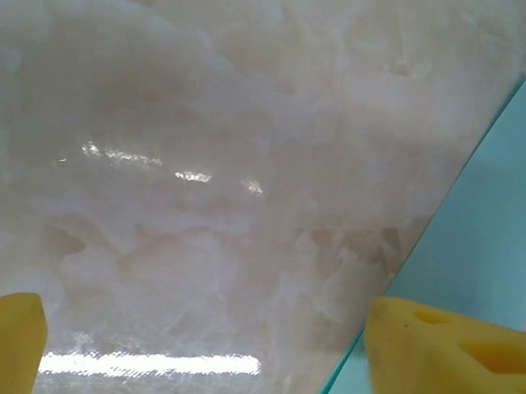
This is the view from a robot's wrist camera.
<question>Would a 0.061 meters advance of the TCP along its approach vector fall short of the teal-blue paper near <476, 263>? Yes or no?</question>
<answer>Yes.</answer>
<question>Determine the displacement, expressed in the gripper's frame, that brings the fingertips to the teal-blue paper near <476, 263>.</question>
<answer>The gripper should go 0.132 meters to the right, 0.058 meters down and 0.089 meters forward.</answer>
